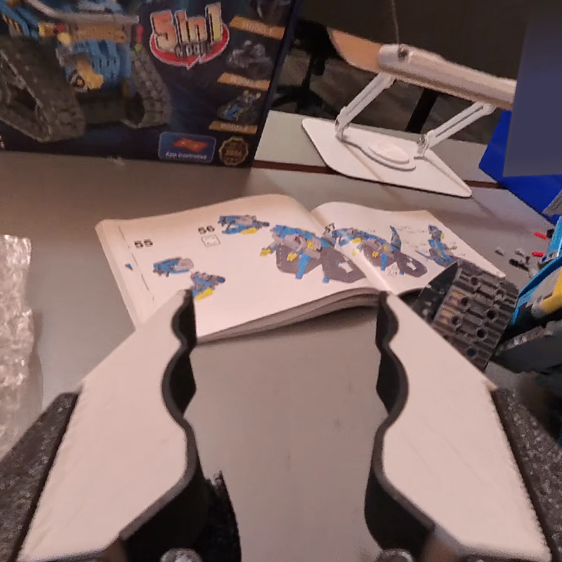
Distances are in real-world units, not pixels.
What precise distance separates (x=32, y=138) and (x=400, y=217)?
353 mm

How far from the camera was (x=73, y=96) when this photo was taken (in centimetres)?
35.1

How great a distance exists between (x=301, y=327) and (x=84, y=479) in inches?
9.00

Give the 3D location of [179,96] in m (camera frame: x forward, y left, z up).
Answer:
(0.381, 0.086, 0.152)

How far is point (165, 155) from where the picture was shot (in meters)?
0.42

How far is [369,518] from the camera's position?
7.7cm

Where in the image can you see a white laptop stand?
(403, 115)

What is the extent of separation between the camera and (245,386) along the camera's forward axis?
9.36 inches

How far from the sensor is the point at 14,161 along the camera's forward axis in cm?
35.3

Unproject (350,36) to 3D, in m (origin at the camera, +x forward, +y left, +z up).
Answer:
(0.425, -0.067, 0.226)

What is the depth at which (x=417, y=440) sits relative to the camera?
7.5cm

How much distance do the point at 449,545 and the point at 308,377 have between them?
0.654 feet

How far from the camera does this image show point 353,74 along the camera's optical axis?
3560 millimetres

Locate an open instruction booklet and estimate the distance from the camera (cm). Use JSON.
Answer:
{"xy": [279, 261], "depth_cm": 31.1}

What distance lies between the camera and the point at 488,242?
0.49 metres
